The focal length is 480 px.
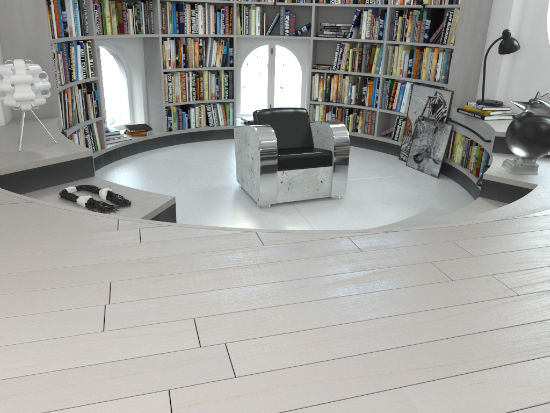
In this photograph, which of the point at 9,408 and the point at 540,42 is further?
the point at 540,42

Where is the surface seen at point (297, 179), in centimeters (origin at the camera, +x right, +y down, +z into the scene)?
(19, -11, 399)

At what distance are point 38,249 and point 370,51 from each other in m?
4.78

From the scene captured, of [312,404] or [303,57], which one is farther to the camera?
[303,57]

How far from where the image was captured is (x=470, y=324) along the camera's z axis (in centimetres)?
137

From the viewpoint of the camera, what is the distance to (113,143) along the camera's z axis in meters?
5.11

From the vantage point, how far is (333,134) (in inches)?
158

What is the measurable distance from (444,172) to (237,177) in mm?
2184

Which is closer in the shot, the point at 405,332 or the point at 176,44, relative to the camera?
the point at 405,332

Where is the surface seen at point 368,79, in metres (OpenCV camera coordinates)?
(1.12, -1.35, 5.70)

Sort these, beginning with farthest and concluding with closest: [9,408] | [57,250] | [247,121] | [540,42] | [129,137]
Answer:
[247,121]
[129,137]
[540,42]
[57,250]
[9,408]

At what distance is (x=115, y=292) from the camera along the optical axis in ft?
4.83

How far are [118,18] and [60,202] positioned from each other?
2.99m

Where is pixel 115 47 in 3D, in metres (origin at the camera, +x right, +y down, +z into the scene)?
(-1.82, -1.64, 5.42)

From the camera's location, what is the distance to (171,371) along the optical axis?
3.78 ft

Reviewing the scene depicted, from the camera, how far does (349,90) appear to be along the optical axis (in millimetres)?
5807

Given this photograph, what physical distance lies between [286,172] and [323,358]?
9.12ft

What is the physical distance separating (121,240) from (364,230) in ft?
3.15

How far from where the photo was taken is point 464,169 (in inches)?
181

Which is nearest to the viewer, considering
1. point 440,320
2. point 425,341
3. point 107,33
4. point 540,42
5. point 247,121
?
point 425,341

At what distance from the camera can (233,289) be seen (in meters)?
1.51

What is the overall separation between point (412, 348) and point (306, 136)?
10.7 ft

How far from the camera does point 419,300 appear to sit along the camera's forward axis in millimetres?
1475
